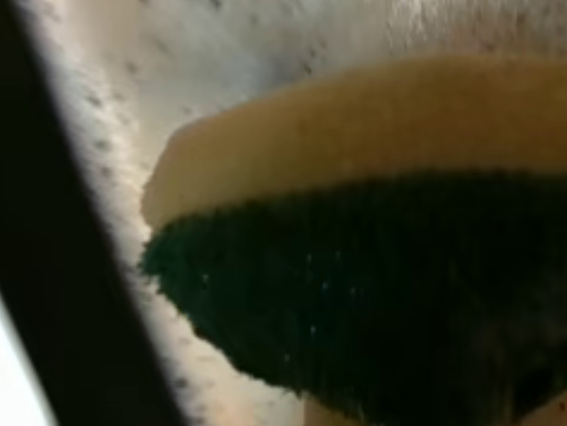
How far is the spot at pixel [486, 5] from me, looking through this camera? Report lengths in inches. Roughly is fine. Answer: approximately 5 inches
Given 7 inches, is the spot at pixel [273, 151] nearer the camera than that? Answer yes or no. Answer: yes
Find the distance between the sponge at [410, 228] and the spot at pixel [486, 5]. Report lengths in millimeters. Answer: approximately 81 millimeters
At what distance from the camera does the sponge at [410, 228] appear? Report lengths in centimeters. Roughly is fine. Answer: approximately 7 centimeters
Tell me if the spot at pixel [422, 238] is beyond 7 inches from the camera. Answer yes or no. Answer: no
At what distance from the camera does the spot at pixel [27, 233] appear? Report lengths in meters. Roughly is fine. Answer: approximately 0.15 meters
